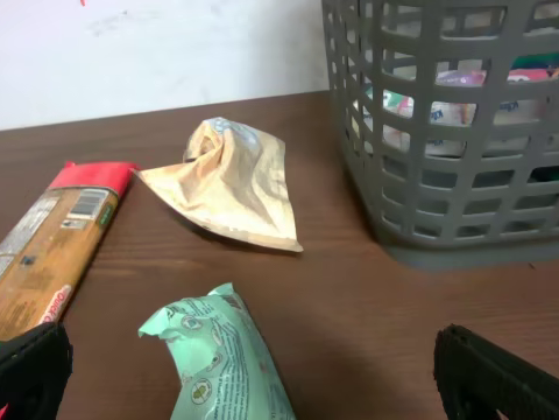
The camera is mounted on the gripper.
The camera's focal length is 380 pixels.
<question>Sideways and up-down adjustment to point the claw at the mint green packet (centimeters)? Round it.</question>
<answer>Left by 1 cm and down by 10 cm</answer>
<question>Hey, is the basket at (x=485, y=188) within 9.2 cm of your fingertips right now? (Y/N)</question>
<answer>N</answer>
<question>What is the forward (approach-axis) distance from the jaw tips to the mint green packet (centimeters)? Round it.</question>
<answer>7 cm</answer>
